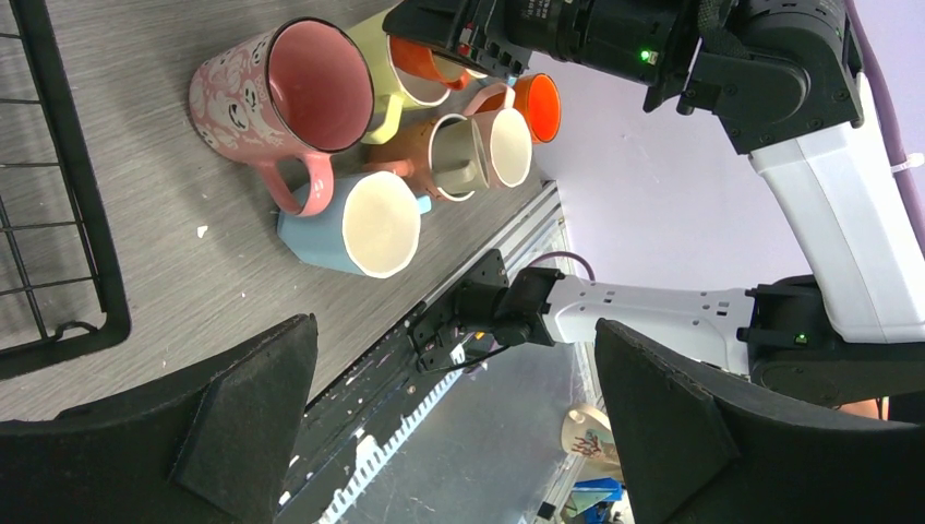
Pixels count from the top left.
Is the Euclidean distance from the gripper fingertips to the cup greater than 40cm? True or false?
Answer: False
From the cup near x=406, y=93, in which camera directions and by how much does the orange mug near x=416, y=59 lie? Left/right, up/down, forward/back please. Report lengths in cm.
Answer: Right: 0.9cm, up: 2.2cm and back: 1.3cm
